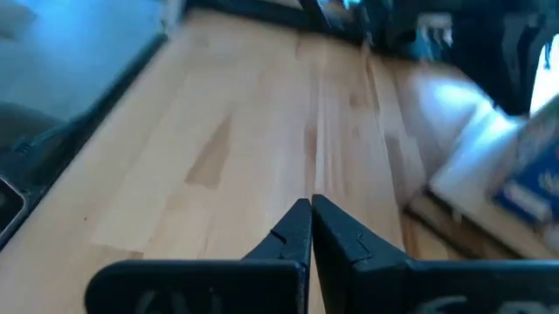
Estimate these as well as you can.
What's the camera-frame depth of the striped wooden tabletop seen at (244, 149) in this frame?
Roughly 306 mm.
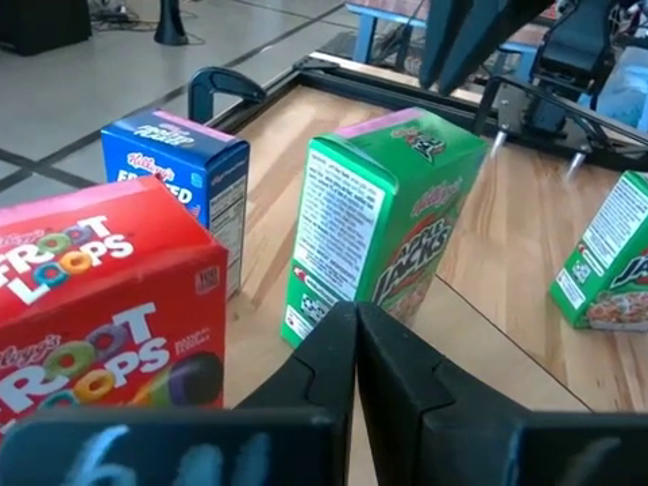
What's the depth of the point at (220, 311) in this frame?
Roughly 123 mm.
